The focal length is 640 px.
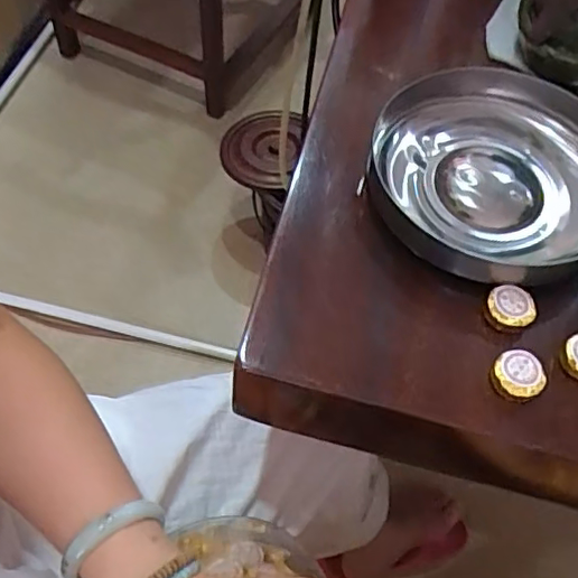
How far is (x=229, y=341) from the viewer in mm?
1185

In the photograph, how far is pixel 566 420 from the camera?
15.31 inches

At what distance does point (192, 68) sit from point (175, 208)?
311 mm

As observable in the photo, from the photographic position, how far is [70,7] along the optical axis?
1.44 meters

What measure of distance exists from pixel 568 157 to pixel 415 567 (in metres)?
0.72

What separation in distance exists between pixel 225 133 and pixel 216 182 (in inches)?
3.92

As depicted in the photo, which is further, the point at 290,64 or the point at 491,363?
the point at 290,64

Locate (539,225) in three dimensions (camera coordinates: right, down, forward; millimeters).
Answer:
(177, -44, 465)

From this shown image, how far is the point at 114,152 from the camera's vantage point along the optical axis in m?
1.43

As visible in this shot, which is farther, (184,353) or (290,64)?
(290,64)

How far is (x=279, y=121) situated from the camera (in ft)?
3.94

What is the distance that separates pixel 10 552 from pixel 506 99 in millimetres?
496

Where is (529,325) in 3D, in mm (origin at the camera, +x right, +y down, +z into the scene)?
(154, 24, 414)

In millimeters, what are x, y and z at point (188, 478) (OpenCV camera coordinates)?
(-88, 166, 540)

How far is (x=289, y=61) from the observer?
144.1 cm

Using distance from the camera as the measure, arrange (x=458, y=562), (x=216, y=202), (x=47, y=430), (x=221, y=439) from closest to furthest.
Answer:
1. (x=47, y=430)
2. (x=221, y=439)
3. (x=458, y=562)
4. (x=216, y=202)

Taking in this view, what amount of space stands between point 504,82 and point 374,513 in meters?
0.58

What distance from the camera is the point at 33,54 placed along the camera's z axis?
1.44 m

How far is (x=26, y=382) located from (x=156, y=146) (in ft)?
3.69

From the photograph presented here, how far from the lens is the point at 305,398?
1.282 feet

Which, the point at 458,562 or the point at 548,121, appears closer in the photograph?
the point at 548,121

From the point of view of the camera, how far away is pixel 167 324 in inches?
47.31

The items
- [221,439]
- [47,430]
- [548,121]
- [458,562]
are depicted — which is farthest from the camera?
[458,562]
